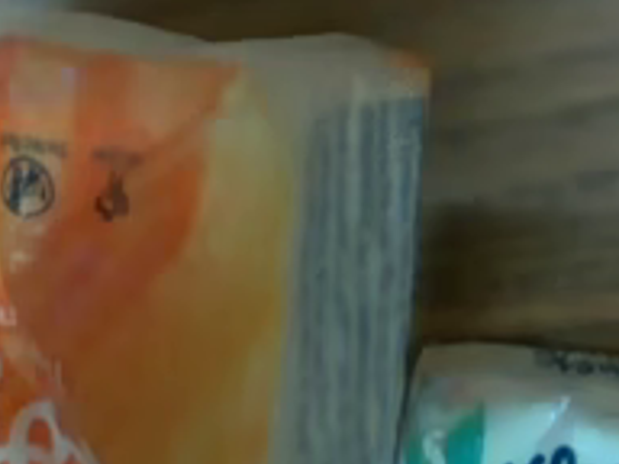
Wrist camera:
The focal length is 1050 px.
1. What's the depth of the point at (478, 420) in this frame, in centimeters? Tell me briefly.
Relative to the camera, the point at (478, 420) sits at a depth of 13.3 centimeters.
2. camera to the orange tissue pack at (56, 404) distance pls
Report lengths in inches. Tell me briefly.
The range from the camera to the orange tissue pack at (56, 404) is 3.4 inches.
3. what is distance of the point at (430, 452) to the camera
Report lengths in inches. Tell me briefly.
The distance between the lens and the point at (430, 452) is 5.2 inches.
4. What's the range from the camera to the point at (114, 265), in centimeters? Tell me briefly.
Seen from the camera, the point at (114, 265) lies at a depth of 8.2 centimeters.
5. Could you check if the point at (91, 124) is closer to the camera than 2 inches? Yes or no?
No
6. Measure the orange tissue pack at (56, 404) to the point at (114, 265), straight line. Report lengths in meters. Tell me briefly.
The orange tissue pack at (56, 404) and the point at (114, 265) are 0.013 meters apart.
